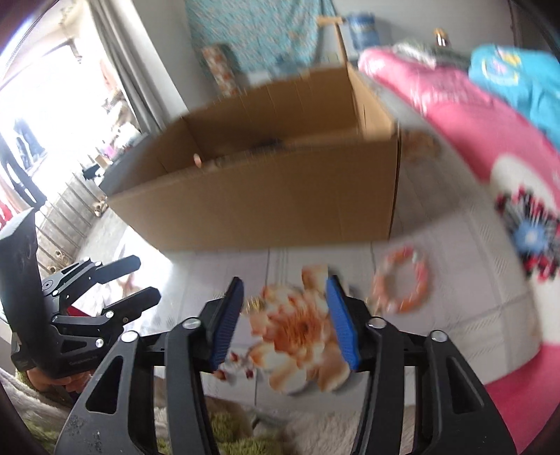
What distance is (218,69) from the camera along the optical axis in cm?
146.8

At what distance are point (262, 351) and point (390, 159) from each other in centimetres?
16.9

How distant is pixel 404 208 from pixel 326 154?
0.419 feet

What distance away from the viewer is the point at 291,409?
4.78 inches

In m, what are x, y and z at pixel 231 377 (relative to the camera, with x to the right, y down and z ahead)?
(-0.047, 0.126, 0.149)

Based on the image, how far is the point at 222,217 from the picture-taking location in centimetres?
17.2

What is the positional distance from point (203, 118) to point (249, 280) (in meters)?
0.28

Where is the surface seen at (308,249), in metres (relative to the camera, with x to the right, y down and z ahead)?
(0.021, 0.017, 0.199)

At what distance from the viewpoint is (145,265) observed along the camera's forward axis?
26.8 cm

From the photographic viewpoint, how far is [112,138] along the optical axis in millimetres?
1347

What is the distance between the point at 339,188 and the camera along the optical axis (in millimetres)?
130

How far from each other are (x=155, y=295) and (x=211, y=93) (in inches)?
88.02

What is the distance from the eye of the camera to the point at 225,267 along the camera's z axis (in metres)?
0.22

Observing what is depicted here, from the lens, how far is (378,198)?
0.13 metres

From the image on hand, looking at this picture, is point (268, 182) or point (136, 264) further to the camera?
point (136, 264)

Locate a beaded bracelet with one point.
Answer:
[400,285]

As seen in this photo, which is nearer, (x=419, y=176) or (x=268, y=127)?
(x=419, y=176)

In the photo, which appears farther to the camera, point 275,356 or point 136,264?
point 136,264
